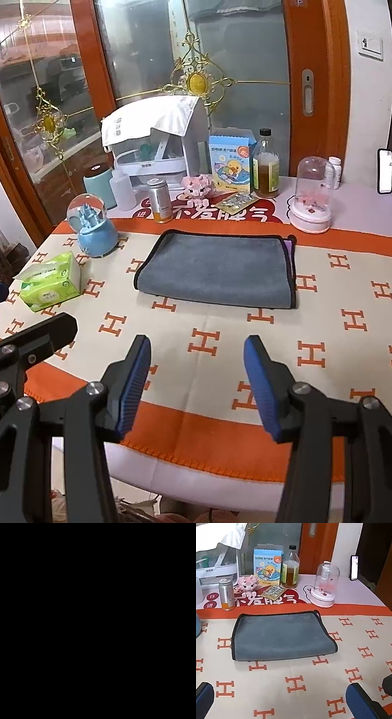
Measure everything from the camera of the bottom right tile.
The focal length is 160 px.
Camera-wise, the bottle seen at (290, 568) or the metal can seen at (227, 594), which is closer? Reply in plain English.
That would be the metal can.

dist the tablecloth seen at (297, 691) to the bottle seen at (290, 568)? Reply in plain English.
roughly 50.0 cm

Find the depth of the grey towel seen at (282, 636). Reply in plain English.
That's 47.4 cm.

